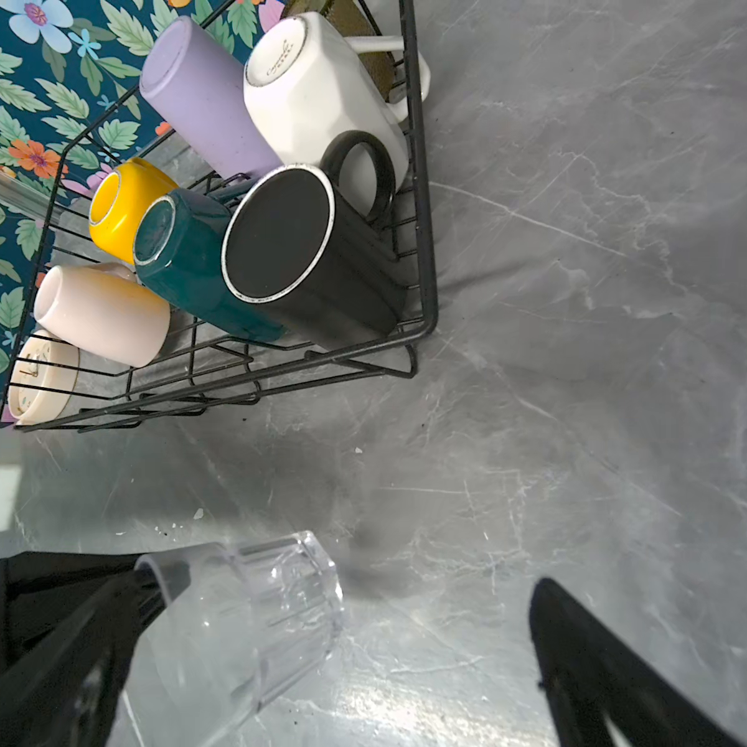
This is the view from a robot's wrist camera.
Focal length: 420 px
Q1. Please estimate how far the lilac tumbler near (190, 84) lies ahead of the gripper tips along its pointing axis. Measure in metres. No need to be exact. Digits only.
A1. 0.28

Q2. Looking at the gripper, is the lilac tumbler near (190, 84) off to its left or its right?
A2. left

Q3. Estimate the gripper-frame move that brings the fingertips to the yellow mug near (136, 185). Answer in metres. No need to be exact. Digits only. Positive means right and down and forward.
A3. -0.16, -0.05, 0.33

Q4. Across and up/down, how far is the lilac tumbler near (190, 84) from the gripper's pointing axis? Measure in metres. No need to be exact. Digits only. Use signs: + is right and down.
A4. -0.09, -0.12

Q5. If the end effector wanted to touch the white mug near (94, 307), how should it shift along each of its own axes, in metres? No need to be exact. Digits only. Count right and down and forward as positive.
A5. -0.21, 0.05, 0.31

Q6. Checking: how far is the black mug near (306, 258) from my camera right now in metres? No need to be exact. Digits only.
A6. 0.21

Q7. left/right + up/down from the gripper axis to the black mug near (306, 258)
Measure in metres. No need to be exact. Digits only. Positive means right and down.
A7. -0.01, -0.04

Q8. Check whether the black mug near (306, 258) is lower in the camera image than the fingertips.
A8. no

